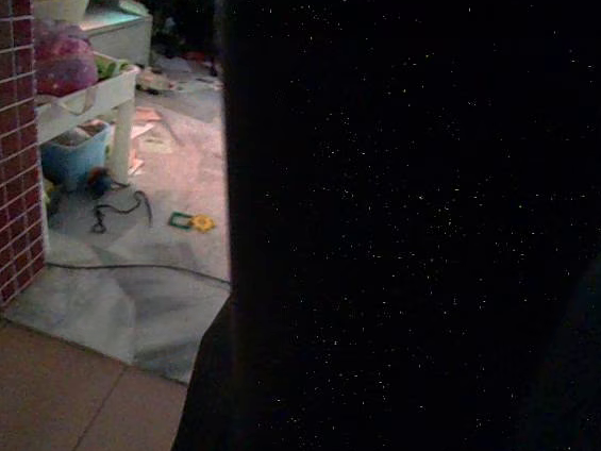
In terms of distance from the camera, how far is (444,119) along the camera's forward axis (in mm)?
65

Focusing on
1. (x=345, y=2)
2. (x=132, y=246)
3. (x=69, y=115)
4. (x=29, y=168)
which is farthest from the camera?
(x=132, y=246)

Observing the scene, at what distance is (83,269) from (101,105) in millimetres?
445

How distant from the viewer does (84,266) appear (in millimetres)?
1146

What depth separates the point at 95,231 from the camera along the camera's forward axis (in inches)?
49.65

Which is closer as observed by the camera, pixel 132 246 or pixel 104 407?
pixel 104 407

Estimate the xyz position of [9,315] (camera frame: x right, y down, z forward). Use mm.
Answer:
(-666, 205, 972)

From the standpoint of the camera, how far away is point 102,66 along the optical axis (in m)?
1.192

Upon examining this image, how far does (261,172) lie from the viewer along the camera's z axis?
0.244ft

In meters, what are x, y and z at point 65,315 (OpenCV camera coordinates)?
(-0.559, 0.213, 1.013)

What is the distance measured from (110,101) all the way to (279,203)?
1.285 m

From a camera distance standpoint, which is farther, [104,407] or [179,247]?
[179,247]

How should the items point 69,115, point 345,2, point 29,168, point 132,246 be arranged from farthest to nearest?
point 132,246 > point 69,115 > point 29,168 > point 345,2

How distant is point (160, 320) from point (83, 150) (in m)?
0.609

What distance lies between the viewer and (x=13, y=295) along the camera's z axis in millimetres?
990

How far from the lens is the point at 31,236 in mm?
984

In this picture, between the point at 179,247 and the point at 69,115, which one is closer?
the point at 69,115

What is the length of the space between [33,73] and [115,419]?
698 millimetres

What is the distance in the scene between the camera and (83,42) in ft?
3.402

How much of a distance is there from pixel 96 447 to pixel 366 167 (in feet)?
3.119

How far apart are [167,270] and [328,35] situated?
1.225 metres

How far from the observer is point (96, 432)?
0.837m

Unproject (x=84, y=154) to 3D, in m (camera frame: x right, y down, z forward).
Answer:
(-0.670, -0.219, 1.318)
